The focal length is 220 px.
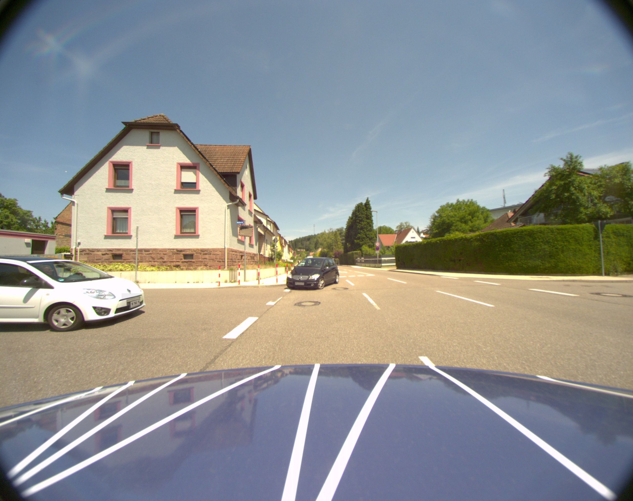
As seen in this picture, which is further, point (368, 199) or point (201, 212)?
point (368, 199)

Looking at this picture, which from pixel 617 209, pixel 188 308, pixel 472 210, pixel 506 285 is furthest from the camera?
pixel 472 210

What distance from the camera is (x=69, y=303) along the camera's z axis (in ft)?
14.4

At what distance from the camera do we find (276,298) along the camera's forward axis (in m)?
9.09

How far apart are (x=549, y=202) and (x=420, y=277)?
38.5 feet

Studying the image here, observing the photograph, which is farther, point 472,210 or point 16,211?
point 472,210

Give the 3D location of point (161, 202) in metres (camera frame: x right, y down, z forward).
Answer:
(-9.52, -3.07, 13.54)

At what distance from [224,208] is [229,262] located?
131 inches

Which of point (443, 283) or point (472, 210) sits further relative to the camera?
point (472, 210)

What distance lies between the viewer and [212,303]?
25.5ft

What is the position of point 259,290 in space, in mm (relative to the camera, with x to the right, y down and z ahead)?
(-2954, 1872, 11197)

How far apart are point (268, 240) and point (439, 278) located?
21.4m

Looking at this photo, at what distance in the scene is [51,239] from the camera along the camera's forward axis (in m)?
17.1

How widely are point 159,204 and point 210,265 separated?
481cm

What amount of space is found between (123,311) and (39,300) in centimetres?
130

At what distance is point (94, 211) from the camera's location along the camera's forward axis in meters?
13.3

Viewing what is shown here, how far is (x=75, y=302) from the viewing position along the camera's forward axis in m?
4.42

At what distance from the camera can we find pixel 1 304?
13.8 feet

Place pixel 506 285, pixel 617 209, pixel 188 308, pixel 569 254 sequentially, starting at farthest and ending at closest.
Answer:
pixel 617 209
pixel 569 254
pixel 506 285
pixel 188 308

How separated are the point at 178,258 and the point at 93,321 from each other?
981 centimetres

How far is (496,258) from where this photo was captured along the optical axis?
1436 cm

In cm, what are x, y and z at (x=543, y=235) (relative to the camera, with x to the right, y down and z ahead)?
(1330, -102, 1311)

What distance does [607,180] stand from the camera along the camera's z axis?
50.0 ft
